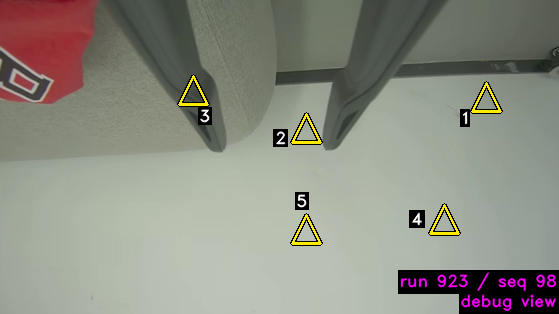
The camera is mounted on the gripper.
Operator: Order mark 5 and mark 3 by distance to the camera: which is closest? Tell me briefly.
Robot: Should be mark 3.
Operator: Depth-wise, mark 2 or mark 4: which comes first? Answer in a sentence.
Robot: Mark 4 sits closer.
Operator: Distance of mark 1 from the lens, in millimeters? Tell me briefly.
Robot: Maybe 661 mm.
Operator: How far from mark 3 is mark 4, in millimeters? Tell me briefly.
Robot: About 633 mm, straight-line.
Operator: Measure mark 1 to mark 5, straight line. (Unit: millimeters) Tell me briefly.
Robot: Straight line: 629 mm.
